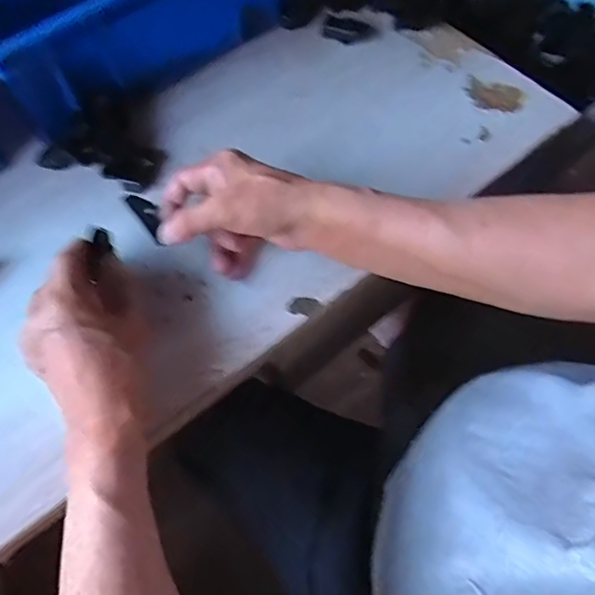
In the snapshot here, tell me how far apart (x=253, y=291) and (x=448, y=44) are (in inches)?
13.84

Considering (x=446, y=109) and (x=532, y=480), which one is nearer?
(x=532, y=480)

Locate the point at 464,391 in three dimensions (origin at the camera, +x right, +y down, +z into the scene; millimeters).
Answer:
(140, 77, 461)

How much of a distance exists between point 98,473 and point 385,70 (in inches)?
18.00

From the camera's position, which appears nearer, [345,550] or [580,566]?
[580,566]

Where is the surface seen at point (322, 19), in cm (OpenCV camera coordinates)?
(2.7, -31.2, 54.6)

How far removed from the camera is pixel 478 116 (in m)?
0.511

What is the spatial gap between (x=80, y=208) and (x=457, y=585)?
1.350 feet

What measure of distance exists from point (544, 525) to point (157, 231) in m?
0.316

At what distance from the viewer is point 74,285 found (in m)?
0.349

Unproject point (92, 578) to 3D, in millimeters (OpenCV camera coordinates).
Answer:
(-118, 158, 304)

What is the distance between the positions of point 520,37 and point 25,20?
0.711m

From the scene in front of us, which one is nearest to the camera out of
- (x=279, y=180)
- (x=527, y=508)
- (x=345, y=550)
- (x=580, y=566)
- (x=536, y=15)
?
(x=580, y=566)

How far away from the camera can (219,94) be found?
1.693 feet

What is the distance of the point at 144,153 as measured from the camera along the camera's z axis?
0.482 metres

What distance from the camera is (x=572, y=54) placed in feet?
2.508

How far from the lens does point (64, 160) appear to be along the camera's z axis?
47.2cm

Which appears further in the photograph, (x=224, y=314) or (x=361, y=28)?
(x=361, y=28)

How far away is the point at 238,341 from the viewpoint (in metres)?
0.421

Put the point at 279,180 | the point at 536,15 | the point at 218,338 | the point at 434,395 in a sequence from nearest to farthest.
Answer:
1. the point at 279,180
2. the point at 218,338
3. the point at 434,395
4. the point at 536,15

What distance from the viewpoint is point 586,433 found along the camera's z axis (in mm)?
321

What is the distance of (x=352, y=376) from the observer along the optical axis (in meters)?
1.211

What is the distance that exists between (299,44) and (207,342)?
33.8cm
